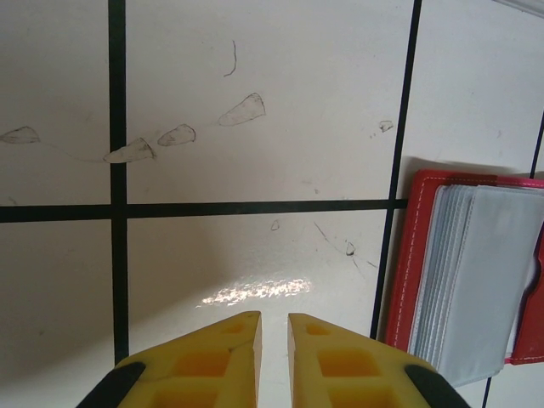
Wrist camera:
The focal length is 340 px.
| lateral gap from the jaws to the card holder at (476, 281) | right by 89 millimetres |
| forward reach from the gripper tips to the card holder at (476, 281) | 48 millimetres |
